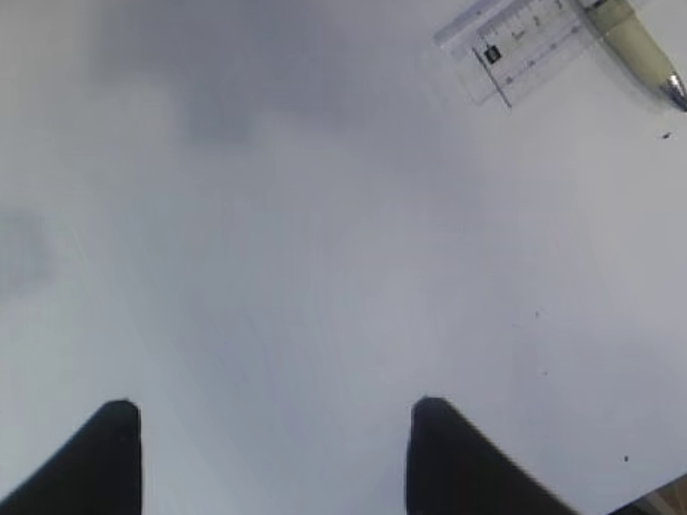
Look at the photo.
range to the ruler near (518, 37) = 27 cm
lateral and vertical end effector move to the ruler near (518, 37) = Right 9 cm, then up 5 cm
